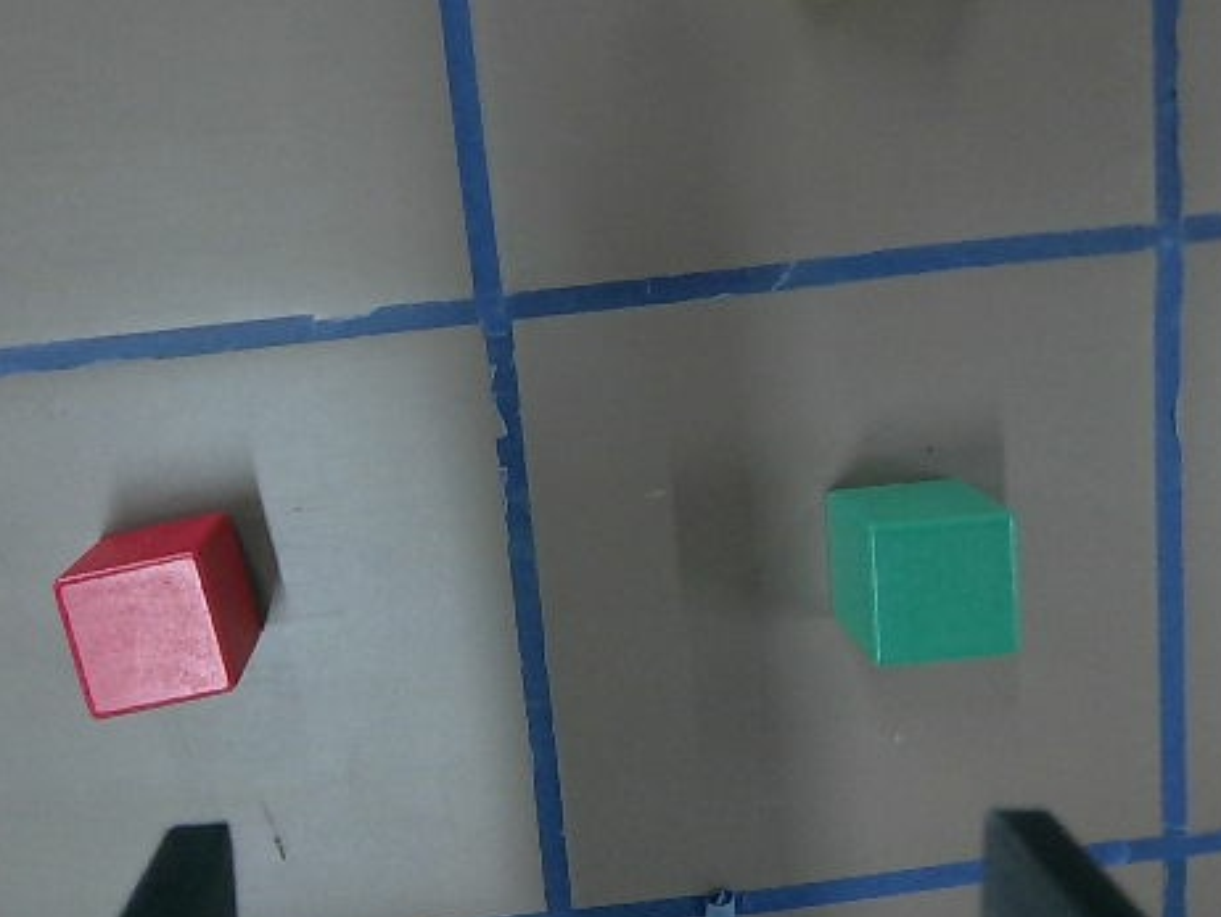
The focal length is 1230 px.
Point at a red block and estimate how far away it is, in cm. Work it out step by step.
Location: (159, 603)
Edge pixels: (70, 636), (251, 594)
Size in pixels = √((251 - 70)² + (636 - 594)²) = 186 px
Actual size ≈ 6.2 cm
Depth = focal length × actual size / size in pixels = 1230 × 6.2 / 186 = 41.0 cm
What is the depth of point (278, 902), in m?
0.469
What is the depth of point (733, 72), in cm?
42.1
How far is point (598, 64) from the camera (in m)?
0.419
